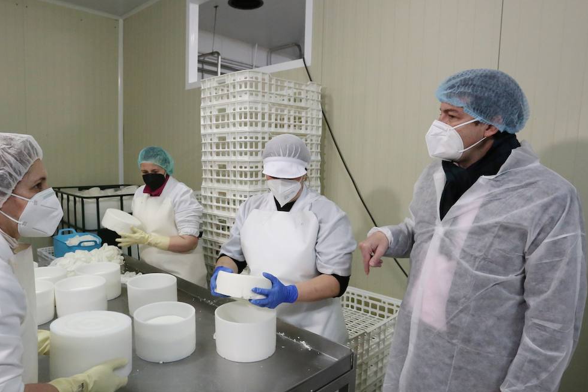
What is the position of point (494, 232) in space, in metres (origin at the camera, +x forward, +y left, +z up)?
(1.16, -0.53, -0.10)

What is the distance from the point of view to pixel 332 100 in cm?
252

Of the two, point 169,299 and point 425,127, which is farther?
point 425,127

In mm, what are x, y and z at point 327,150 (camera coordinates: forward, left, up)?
(2579, -203, 286)

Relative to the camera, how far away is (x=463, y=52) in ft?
6.70

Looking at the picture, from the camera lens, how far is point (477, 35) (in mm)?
2005

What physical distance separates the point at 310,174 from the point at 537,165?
1376 millimetres

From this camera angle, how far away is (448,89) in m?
1.26

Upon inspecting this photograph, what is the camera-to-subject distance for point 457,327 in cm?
119

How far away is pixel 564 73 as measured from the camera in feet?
5.93

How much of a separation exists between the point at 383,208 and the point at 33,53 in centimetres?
338

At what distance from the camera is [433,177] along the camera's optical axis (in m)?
1.37

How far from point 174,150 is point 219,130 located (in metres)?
1.42

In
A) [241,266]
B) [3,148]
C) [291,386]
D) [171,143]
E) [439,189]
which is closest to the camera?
[3,148]

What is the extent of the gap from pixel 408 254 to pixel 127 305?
3.47 feet

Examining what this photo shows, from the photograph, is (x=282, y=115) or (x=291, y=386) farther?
(x=282, y=115)

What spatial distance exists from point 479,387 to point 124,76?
13.5ft

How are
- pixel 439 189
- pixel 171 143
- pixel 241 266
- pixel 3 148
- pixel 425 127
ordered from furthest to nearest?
pixel 171 143 > pixel 425 127 > pixel 241 266 > pixel 439 189 > pixel 3 148

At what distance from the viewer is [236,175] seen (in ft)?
7.36

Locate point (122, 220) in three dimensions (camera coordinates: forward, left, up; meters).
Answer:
(2.07, 0.92, -0.13)

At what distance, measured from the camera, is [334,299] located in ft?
5.22

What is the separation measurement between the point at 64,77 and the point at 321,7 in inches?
104

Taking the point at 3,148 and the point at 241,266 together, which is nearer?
the point at 3,148
